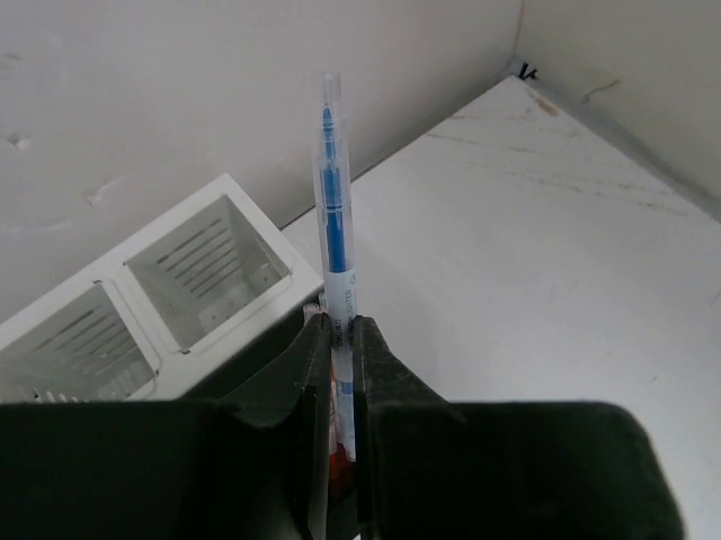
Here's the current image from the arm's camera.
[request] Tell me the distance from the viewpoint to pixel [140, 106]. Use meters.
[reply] Estimated at 0.291 m.
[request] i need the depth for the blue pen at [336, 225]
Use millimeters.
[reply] Somewhere near 123 mm.
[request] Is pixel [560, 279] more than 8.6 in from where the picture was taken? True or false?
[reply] True.
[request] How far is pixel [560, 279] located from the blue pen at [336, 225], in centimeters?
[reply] Looks like 31.2 cm.
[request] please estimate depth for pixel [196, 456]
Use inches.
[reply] It's about 1.4 in away.
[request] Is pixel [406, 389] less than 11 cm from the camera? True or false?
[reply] True.
